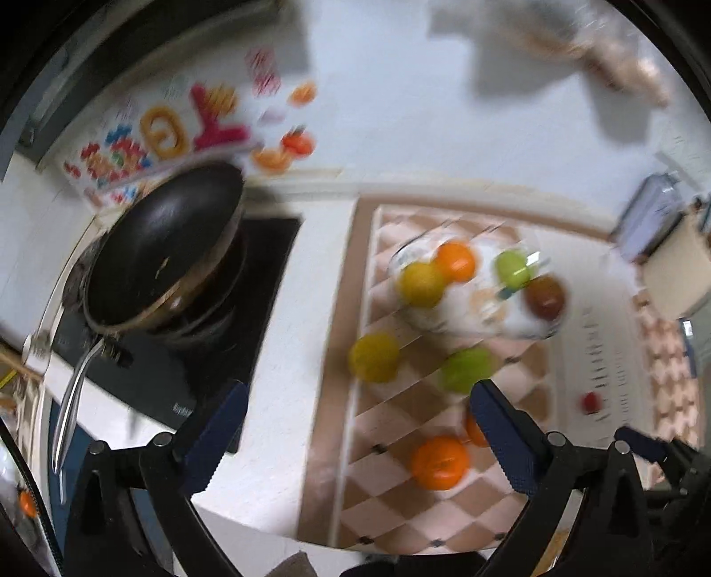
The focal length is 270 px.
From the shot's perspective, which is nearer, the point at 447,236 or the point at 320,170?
the point at 447,236

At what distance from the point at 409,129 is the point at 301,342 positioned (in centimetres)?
36.2

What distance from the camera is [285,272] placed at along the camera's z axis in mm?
412

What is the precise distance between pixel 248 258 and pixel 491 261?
0.393m

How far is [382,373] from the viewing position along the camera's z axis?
28.8cm

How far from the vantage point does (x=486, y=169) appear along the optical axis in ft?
1.318

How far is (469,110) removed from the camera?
31.2cm

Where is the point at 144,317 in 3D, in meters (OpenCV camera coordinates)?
(-0.225, 0.016, 0.222)

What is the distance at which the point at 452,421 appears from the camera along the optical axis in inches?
11.34

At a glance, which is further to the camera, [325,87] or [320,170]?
[320,170]

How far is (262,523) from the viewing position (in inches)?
9.24

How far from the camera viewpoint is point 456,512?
23.0cm

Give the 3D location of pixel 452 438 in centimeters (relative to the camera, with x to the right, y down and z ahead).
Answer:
(10.0, 14.4, 24.9)

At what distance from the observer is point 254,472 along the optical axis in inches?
10.61

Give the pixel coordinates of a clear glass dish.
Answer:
[470,310]

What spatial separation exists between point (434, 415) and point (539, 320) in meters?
0.199

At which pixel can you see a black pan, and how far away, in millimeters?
(164, 249), 379 millimeters

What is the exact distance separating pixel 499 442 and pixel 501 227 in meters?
0.450

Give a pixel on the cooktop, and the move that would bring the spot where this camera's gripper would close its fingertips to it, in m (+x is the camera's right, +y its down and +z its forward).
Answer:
(248, 310), offset (-0.159, -0.021, 0.247)
